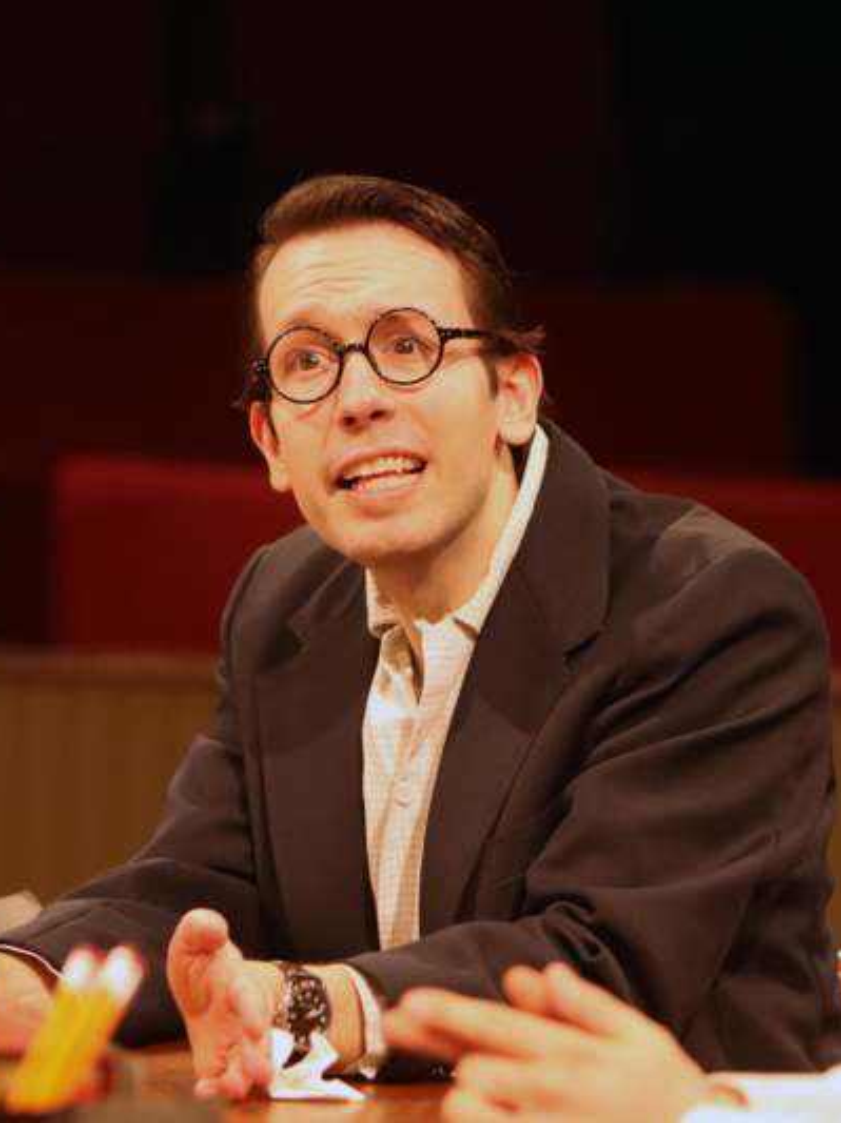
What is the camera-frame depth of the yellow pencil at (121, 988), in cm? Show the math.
Edges: (135, 952), (75, 1086)
Actual span across the line of sight: about 8.2 cm
Span in pixels = sqrt((135 - 75)^2 + (1086 - 952)^2) = 147 px
Focal length: about 5740 px
Distance = focal length * actual span / span in pixels = 5740 * 8.2 / 147 = 320.2 cm
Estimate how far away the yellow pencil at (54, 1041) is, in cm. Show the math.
Edges: (93, 953), (15, 1111)
Actual span across the line of sight: about 9.9 cm
Span in pixels = sqrt((93 - 15)^2 + (1111 - 953)^2) = 176 px
Distance = focal length * actual span / span in pixels = 5740 * 9.9 / 176 = 322.9 cm
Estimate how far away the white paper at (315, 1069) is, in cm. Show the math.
Edges: (267, 1093), (365, 1093)
Actual span across the line of sight: about 7.2 cm
Span in pixels = 365 - 267 = 98 px
Distance = focal length * actual span / span in pixels = 5740 * 7.2 / 98 = 421.7 cm
